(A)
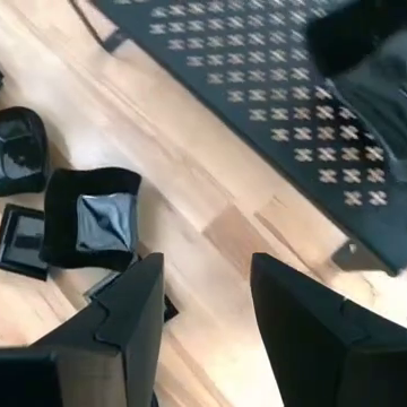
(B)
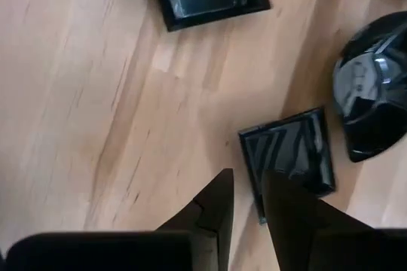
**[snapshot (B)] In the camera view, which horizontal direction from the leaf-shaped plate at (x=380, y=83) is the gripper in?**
left

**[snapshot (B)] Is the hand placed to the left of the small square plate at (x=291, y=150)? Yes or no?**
Yes

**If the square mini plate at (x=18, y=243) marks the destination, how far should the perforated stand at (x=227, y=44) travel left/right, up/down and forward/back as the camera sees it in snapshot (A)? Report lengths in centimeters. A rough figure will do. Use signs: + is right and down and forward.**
(-18, 12, 15)

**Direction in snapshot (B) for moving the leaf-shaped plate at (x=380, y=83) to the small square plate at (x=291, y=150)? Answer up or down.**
down

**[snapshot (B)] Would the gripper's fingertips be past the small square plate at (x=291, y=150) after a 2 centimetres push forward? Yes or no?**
No

